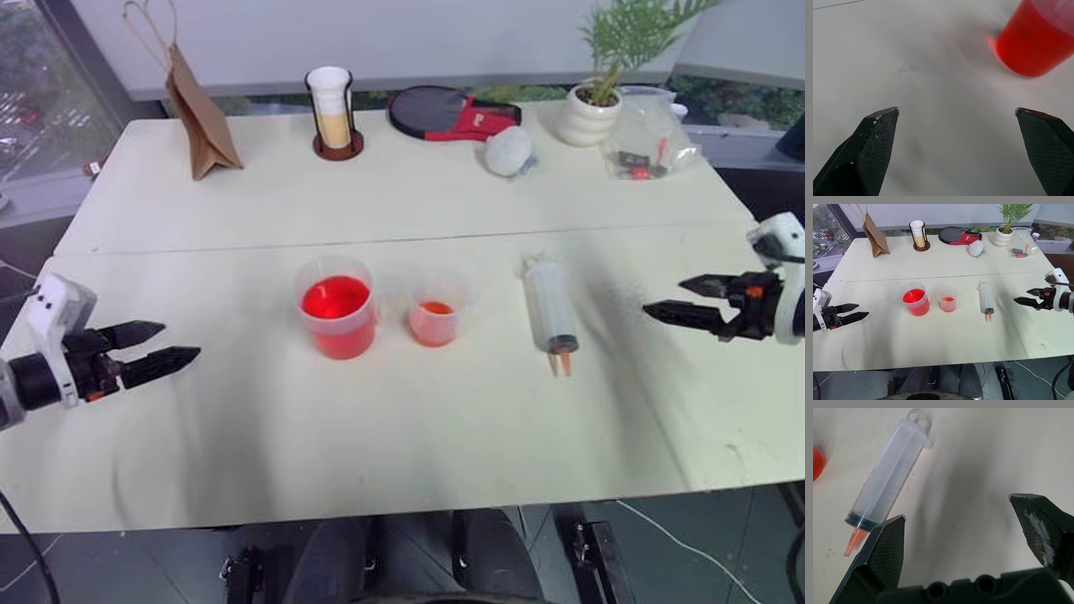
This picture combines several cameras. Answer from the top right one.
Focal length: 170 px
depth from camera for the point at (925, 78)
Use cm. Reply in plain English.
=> The point at (925, 78) sits about 18.8 centimeters away.
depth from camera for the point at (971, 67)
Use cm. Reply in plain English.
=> The point at (971, 67) sits about 21.3 centimeters away.
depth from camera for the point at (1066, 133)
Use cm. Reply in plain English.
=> The point at (1066, 133) sits about 6.7 centimeters away.
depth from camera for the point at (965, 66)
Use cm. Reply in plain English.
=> The point at (965, 66) sits about 21.1 centimeters away.
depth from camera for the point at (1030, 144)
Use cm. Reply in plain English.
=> The point at (1030, 144) sits about 8.5 centimeters away.
